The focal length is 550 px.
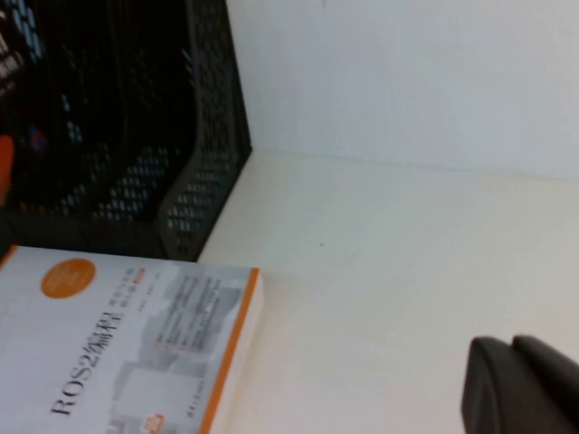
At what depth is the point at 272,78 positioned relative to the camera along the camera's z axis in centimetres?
66.0

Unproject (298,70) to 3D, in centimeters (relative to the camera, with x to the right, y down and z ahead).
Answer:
(1.4, -18.6, 64.3)

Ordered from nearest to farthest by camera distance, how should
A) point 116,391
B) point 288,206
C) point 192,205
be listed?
point 116,391
point 192,205
point 288,206

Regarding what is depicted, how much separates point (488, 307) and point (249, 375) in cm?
22.9

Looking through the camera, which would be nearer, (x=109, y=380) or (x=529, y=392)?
(x=529, y=392)

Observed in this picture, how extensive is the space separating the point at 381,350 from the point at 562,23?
35.9cm

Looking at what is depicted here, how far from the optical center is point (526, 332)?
0.49 metres

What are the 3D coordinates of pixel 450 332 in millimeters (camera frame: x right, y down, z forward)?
(146, 93, 493)

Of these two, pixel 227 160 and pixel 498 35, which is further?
pixel 227 160

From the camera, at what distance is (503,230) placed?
589 mm

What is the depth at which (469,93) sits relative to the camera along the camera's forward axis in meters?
0.61

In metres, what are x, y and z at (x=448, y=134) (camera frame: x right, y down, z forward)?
(0.189, -0.111, 0.647)

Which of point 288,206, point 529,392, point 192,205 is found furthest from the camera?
point 288,206

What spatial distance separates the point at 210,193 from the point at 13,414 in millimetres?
286

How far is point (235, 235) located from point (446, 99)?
28.1 centimetres

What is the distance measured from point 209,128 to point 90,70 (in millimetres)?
174

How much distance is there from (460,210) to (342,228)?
0.14 meters

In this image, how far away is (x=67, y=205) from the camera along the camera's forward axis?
0.65 m

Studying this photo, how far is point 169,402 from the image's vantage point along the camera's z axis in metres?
0.41

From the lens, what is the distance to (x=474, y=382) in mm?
112

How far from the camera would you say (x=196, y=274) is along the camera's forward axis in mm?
502

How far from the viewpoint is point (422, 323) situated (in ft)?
1.65

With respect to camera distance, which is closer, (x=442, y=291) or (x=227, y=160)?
(x=442, y=291)
